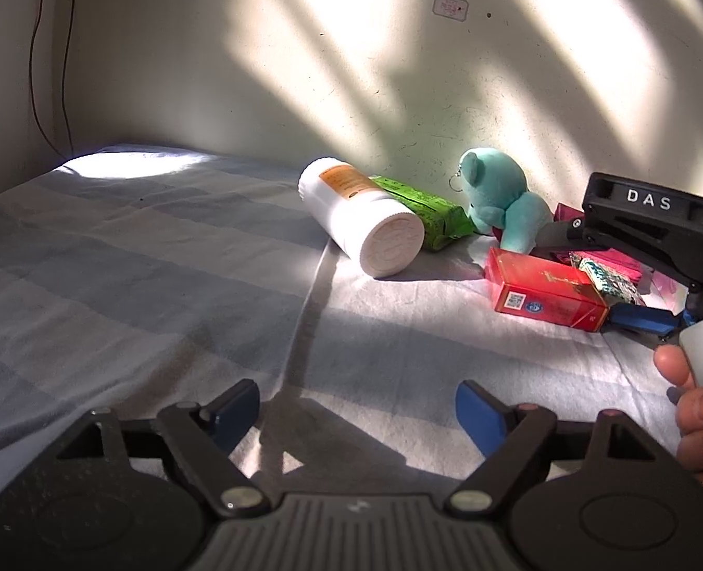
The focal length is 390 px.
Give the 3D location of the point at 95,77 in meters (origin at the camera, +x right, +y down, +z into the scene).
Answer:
(-0.370, -0.302, 0.410)

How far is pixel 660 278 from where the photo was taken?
355 millimetres

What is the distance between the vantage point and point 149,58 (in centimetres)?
39.0

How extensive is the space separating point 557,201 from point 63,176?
0.563 m

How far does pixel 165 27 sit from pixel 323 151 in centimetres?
26.8

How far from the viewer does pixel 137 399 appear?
148 mm

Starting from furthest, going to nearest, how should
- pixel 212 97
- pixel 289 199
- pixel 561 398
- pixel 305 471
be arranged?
pixel 212 97 > pixel 289 199 > pixel 561 398 > pixel 305 471

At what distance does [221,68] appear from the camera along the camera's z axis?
0.390 m

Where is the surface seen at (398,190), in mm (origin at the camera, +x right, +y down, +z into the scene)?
(44, -89, 354)

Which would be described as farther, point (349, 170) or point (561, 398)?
point (349, 170)

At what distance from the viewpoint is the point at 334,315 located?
219 millimetres

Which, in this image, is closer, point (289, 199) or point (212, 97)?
point (289, 199)

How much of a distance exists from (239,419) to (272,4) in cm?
41.9

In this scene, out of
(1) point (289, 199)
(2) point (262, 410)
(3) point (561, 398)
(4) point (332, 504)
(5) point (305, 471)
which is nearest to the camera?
(4) point (332, 504)

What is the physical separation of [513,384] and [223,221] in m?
0.240

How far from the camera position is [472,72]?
341mm

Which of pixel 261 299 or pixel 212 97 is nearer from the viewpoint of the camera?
pixel 261 299

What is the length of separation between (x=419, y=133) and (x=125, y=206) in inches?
11.88

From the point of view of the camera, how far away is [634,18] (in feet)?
0.824

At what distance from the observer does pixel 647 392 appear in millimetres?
196

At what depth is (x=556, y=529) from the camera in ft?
0.154

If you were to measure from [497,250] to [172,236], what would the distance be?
0.243 meters

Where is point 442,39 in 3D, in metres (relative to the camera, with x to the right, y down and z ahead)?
(0.091, -0.250, 0.329)
